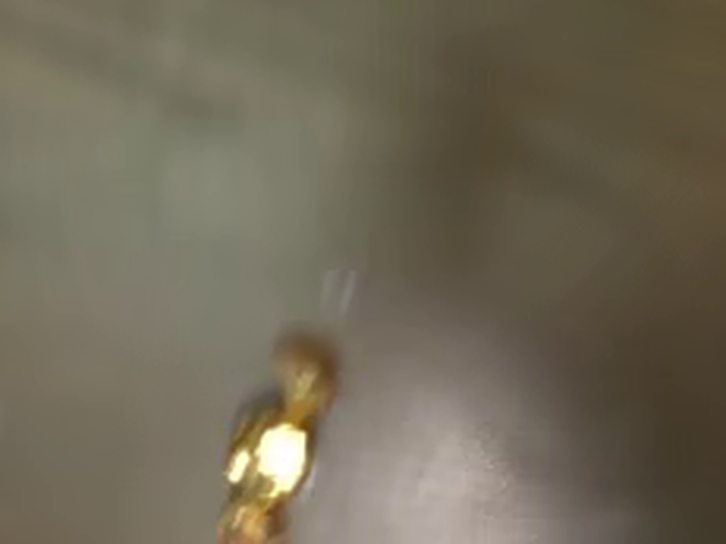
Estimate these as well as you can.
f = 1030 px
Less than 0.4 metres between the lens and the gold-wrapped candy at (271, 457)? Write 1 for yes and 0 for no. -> 1
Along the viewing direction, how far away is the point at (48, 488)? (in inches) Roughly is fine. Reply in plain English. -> Measured from the camera, the point at (48, 488) is 11 inches away.
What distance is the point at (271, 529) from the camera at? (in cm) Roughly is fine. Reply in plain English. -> The point at (271, 529) is at a depth of 27 centimetres.
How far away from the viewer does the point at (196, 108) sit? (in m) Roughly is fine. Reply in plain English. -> The point at (196, 108) lies at roughly 0.26 metres from the camera.
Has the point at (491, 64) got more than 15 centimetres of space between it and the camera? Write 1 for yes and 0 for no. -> 1
